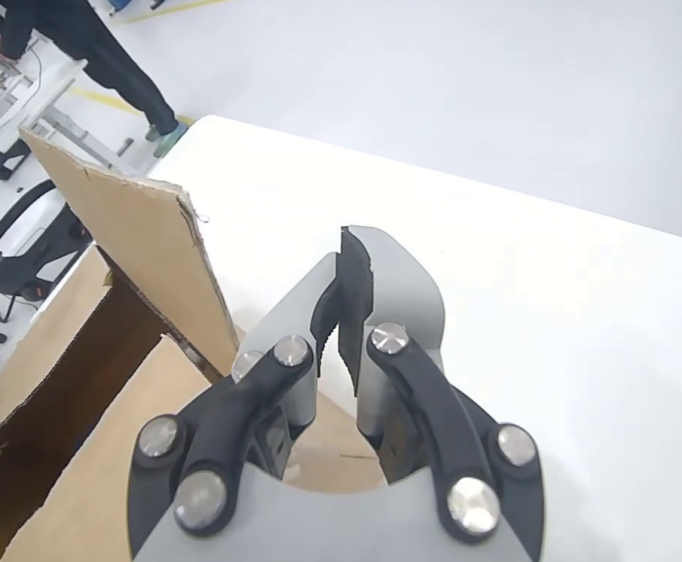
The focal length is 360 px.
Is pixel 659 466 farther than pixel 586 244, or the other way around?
pixel 586 244

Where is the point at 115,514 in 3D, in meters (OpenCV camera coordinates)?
(-0.119, 0.123, 0.189)

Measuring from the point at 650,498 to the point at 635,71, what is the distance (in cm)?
136.8

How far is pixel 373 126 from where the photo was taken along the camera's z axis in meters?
1.452

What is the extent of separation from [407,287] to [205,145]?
0.701 m

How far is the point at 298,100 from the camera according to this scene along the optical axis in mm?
1784

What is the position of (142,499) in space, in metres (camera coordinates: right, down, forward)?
(-0.035, 0.038, 0.064)

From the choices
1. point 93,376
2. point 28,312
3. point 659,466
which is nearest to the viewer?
point 659,466

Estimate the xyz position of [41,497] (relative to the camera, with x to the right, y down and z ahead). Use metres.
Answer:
(-0.285, 0.207, 0.335)

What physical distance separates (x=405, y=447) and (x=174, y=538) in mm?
47

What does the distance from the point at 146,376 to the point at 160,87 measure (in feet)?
10.692

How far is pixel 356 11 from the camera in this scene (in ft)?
6.410

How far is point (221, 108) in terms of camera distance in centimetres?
211.1

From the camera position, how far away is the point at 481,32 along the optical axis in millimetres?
1419

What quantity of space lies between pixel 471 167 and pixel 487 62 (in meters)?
0.537

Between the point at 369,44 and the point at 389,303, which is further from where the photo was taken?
the point at 369,44

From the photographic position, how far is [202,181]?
2.046 feet

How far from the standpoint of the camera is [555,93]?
1138 mm

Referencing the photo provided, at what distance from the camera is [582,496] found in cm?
22.9

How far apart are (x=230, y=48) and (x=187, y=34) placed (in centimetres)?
98.8

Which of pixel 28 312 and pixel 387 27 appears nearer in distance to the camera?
pixel 387 27

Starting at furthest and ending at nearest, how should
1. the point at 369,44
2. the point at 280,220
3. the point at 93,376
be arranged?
the point at 369,44 > the point at 280,220 > the point at 93,376

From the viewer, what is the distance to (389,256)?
105 mm
